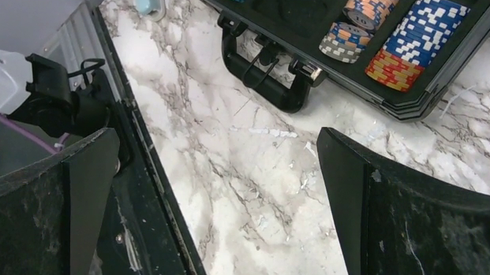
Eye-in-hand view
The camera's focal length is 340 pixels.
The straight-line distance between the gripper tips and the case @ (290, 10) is 27.1 centimetres.
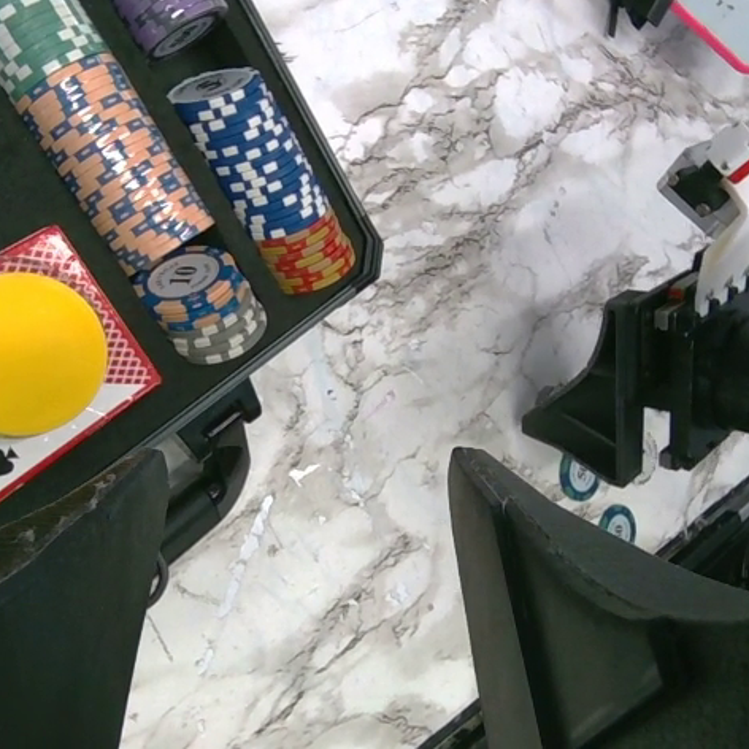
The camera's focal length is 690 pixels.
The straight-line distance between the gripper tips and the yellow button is 11.2 centimetres.
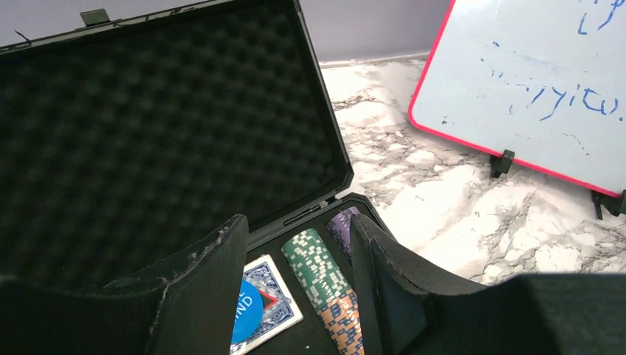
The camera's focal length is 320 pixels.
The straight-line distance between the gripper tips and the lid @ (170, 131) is 19.6 centimetres.
